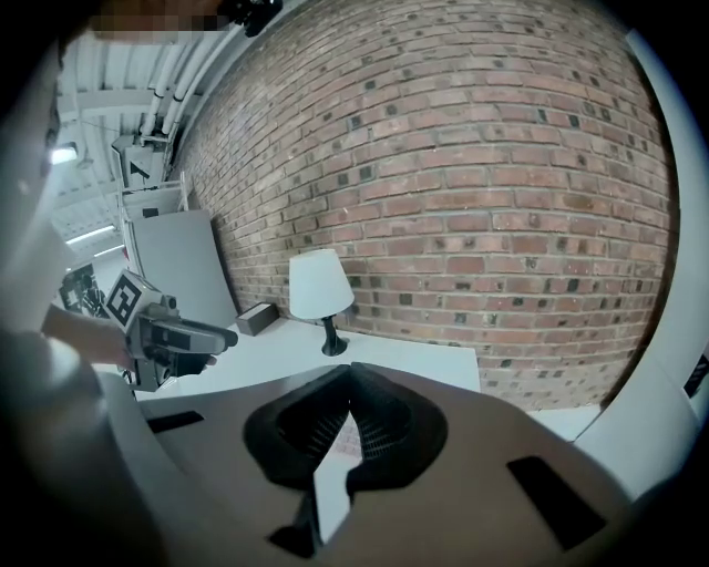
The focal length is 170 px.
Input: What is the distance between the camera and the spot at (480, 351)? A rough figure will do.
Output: 46 cm from the camera.
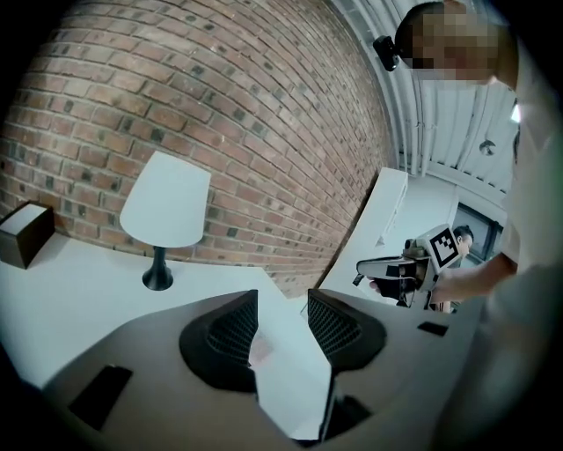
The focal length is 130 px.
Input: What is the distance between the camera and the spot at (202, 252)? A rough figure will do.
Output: 48 cm from the camera.
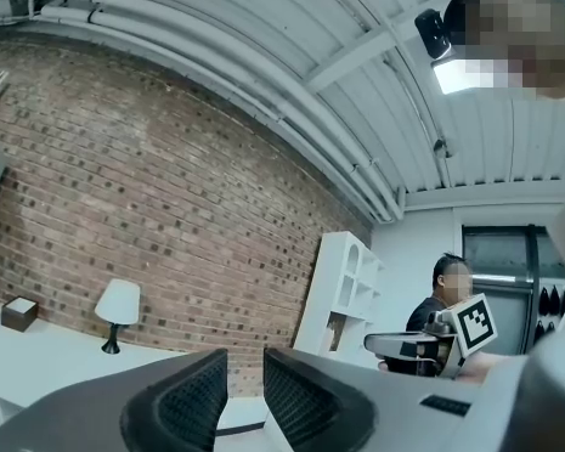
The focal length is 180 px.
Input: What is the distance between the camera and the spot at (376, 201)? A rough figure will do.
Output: 208 cm from the camera.
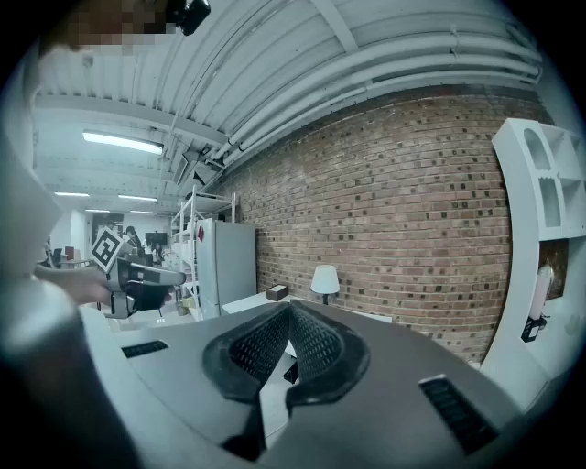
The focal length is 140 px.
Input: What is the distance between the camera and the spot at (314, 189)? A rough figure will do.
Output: 121 cm from the camera.
